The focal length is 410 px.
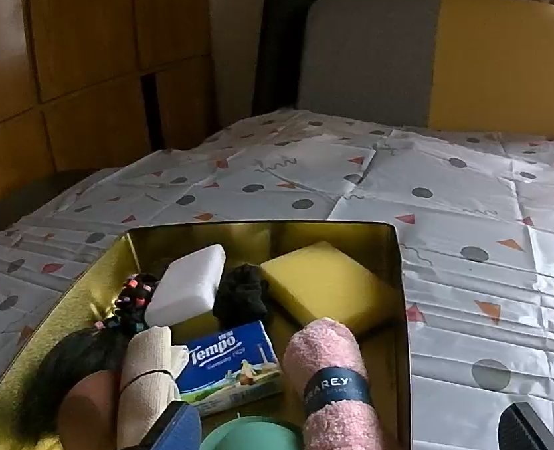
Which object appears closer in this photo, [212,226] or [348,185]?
[212,226]

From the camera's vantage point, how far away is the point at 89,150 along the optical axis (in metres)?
1.10

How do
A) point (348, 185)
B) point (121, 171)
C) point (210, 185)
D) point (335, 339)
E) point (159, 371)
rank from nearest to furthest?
point (159, 371) < point (335, 339) < point (348, 185) < point (210, 185) < point (121, 171)

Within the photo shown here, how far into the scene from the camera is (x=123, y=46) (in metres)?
1.13

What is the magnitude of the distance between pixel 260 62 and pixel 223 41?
35.2cm

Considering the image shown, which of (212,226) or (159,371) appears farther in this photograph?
(212,226)

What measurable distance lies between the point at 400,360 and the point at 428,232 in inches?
9.38

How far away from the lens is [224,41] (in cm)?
148.6

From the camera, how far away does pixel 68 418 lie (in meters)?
0.21

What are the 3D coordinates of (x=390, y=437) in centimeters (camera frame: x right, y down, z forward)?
(5.7, 10.9, 18.4)

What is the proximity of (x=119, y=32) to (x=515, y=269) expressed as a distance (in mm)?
1224

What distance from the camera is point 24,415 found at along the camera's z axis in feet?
0.79

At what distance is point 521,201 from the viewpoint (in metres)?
0.52

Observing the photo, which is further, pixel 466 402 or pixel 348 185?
pixel 348 185

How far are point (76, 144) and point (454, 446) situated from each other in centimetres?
115.9

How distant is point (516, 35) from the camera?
78.9 centimetres

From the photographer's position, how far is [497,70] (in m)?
0.83

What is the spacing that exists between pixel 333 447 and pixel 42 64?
3.680 ft

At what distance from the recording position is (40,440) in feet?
0.78

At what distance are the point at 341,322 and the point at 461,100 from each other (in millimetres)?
827

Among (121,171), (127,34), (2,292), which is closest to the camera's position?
(2,292)

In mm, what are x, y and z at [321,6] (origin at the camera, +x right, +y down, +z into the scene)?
(100, -641, 1065)

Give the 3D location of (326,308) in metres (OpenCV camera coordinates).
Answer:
(0.035, 0.059, 0.285)
